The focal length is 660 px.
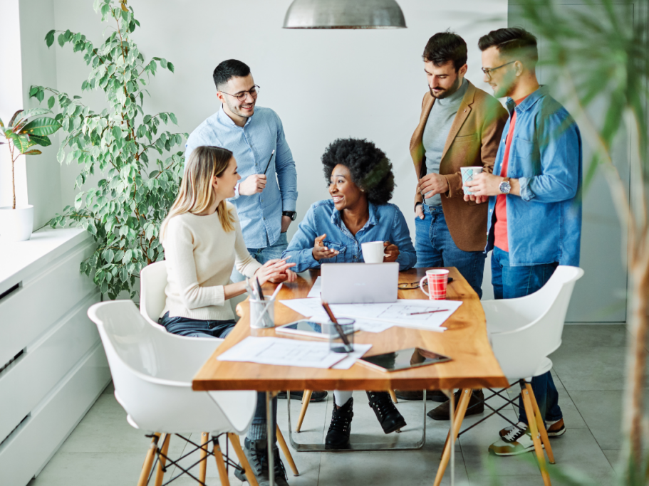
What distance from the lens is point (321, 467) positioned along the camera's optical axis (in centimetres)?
283

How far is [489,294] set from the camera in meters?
4.43

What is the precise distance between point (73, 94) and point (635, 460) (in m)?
3.96

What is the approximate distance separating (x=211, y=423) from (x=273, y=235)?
1.69m

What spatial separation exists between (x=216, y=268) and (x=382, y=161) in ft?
2.91

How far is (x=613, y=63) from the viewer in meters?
0.57

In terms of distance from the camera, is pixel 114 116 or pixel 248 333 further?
pixel 114 116

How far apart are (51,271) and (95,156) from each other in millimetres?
672

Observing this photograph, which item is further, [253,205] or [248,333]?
[253,205]

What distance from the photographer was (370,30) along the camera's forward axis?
413cm

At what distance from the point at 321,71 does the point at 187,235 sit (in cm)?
188

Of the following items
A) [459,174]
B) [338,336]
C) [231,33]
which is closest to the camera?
[338,336]

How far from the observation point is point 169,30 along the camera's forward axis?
405 centimetres

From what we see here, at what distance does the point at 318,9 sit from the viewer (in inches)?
81.7

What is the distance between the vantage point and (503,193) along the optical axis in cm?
282

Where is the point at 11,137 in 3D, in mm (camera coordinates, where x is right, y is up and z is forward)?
(-1490, 502, 3175)

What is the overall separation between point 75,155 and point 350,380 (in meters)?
2.33

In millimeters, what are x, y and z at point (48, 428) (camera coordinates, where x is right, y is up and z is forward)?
(-1214, -816, 2932)

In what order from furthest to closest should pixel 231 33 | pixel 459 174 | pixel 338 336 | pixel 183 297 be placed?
pixel 231 33, pixel 459 174, pixel 183 297, pixel 338 336

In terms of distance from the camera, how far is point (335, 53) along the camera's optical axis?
4140mm

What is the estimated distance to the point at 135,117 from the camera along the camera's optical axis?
3.88 meters

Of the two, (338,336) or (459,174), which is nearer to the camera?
(338,336)

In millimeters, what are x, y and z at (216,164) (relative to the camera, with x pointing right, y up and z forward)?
(-451, 331, 2786)
